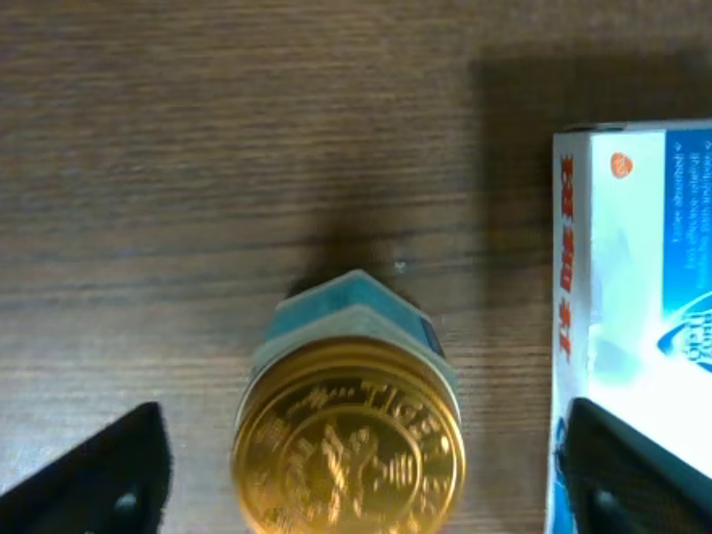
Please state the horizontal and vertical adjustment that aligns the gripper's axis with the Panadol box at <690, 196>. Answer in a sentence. Lining up the fingers on the Panadol box means moving them 0.065 metres to the right and 0.035 metres up.
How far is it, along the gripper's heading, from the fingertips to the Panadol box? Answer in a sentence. The along-axis distance from the fingertips to the Panadol box works out to 0.027 metres.
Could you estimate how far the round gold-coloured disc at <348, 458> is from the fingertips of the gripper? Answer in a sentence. The gap between the jaw tips and the round gold-coloured disc at <348, 458> is about 0.010 metres.
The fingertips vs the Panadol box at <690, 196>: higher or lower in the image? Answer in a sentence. The fingertips are lower in the image.
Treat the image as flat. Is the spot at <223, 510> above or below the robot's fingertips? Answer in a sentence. The spot at <223, 510> appears below the robot's fingertips in the image.
